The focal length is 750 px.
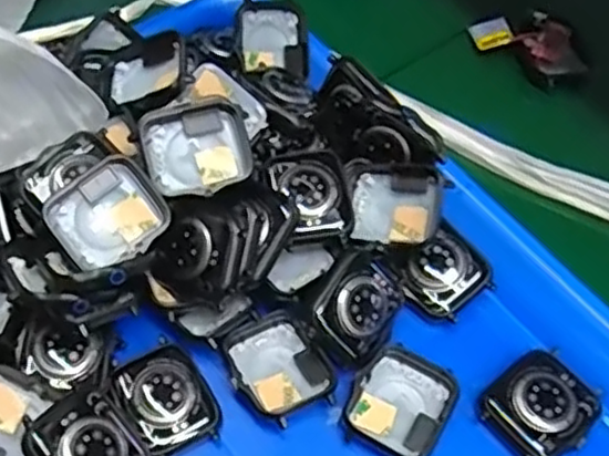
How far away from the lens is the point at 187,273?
299 millimetres

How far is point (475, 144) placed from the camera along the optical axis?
0.397 meters

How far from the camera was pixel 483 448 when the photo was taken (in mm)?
307

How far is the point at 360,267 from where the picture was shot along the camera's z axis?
1.034 ft

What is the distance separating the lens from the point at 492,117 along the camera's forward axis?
42.2 cm

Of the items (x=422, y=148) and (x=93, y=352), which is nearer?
(x=93, y=352)

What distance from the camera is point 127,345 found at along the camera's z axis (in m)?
0.307

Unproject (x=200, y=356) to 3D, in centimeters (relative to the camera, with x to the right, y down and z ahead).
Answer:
(-4.3, 5.3, 30.6)

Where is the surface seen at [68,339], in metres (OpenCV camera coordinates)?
(-0.093, 0.044, 0.289)

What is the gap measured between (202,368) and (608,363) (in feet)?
0.549

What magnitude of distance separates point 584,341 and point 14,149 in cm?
24.8

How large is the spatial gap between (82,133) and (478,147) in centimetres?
20.0

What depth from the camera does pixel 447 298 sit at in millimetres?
333

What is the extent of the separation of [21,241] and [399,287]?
16.0 centimetres

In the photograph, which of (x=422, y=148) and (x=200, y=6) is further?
(x=200, y=6)

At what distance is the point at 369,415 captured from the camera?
0.306 meters

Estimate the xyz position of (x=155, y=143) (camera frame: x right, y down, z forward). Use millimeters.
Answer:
(-61, -35, 309)

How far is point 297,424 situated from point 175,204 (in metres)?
0.103

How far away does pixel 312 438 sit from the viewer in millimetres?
305

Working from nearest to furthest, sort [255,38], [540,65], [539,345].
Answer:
[539,345], [255,38], [540,65]

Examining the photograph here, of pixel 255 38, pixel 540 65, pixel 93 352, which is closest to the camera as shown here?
pixel 93 352

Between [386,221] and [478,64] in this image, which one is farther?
[478,64]
